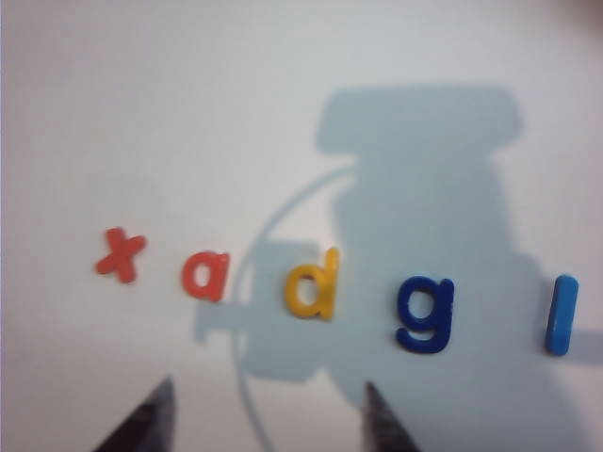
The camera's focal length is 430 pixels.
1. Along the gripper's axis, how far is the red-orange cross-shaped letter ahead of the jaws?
About 11.0 cm
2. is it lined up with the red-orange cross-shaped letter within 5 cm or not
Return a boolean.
False
